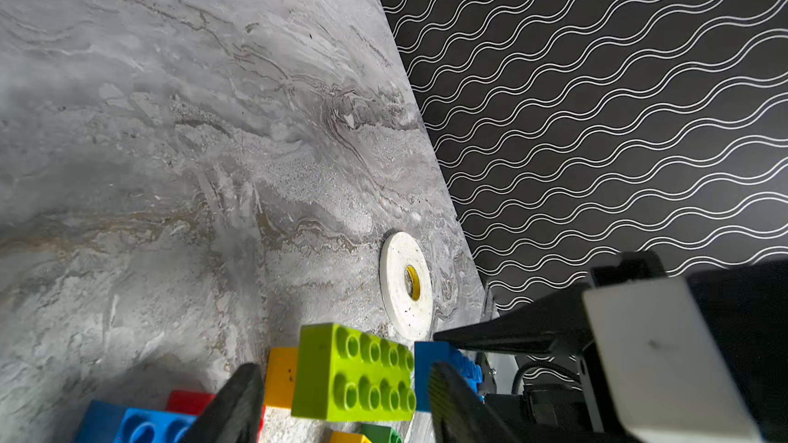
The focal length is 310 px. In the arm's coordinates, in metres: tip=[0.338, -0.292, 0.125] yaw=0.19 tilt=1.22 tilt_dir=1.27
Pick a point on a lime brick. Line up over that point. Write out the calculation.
Lime brick: at (354, 376)
Going straight down, the gripper lands at: (172, 385)
Offset right in the image ≈ 0.028 m
Offset up in the image ≈ 0.002 m
Image right, in the arm's axes = (cos(yaw), sin(yaw)) = (cos(0.19), sin(0.19)) = (0.982, 0.189)
Image up, in the arm's axes = (-sin(yaw), cos(yaw)) = (-0.189, 0.982)
Move = offset right × image right + offset up × image up = 0.028 × (0.982, 0.189) + 0.002 × (-0.189, 0.982) = (0.027, 0.007) m
Target = tip + move = (0.338, -0.292) + (0.027, 0.007) = (0.365, -0.285) m
Length of the move = √(0.027² + 0.007²) = 0.028 m
Lined up before moving (within 0.02 m)? 0.028 ≥ 0.02, so no
